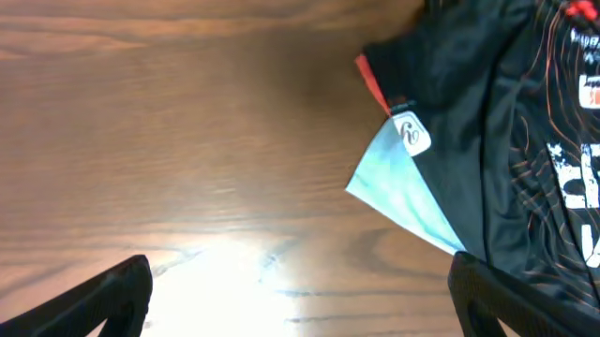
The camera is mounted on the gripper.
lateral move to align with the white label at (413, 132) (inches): right: 3.8
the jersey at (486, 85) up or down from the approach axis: up
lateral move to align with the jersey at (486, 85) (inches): right: 6.2
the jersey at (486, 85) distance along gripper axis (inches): 7.4
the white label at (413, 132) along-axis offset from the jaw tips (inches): 6.7
